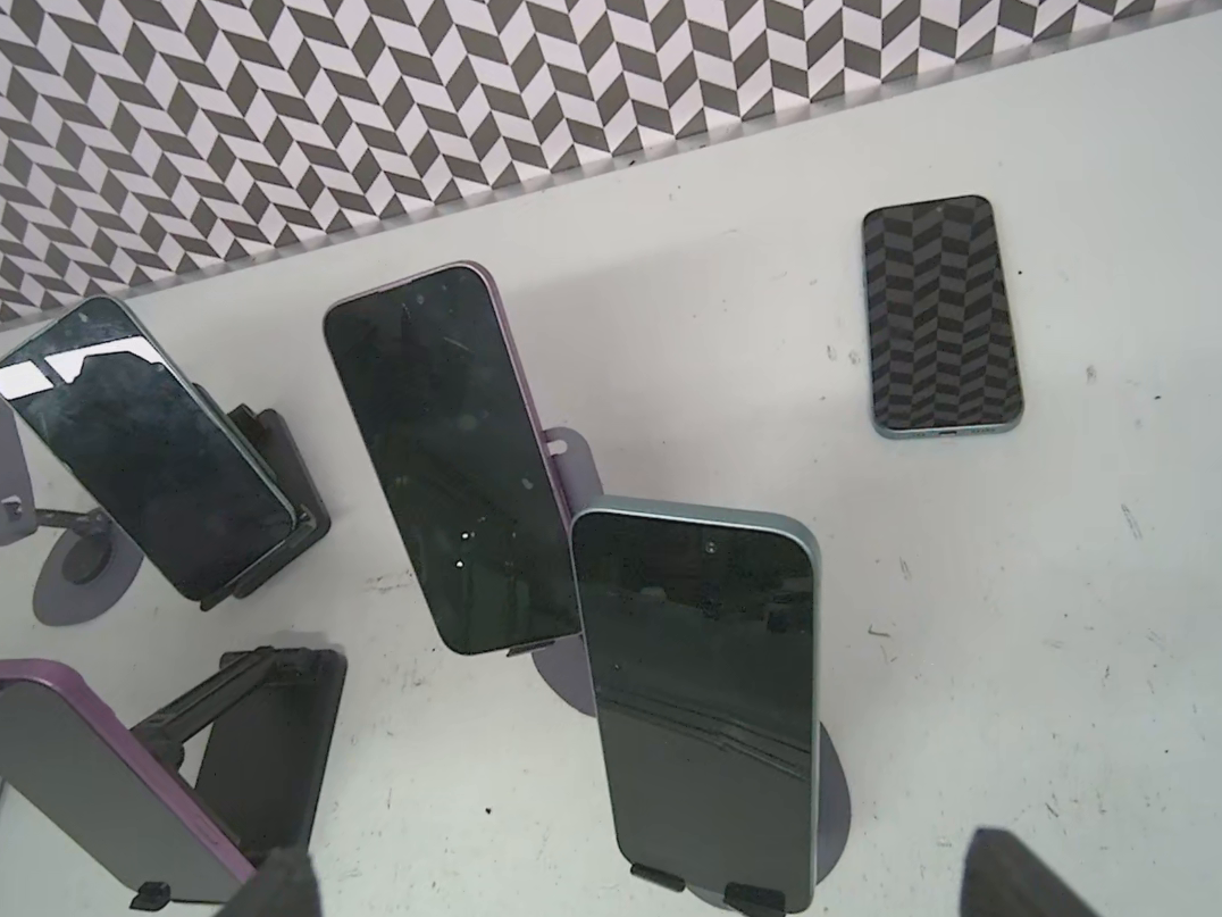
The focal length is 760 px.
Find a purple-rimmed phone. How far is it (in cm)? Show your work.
Pixel: (450, 452)
Endpoints: (400, 283), (527, 648)
Span in pixels = √((527 - 400)² + (648 - 283)²) = 386 px
Physical span ≈ 14.5 cm
Distance = focal length · physical span / span in pixels = 760 · 14.5 / 386 = 28.5 cm
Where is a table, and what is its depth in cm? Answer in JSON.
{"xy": [1101, 808], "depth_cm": 29.0}
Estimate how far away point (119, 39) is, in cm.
49.4
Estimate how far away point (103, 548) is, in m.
0.49
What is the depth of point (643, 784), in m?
0.25
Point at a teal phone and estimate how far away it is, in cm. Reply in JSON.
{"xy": [697, 700], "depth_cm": 21.6}
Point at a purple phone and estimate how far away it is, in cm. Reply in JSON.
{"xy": [84, 782], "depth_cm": 29.4}
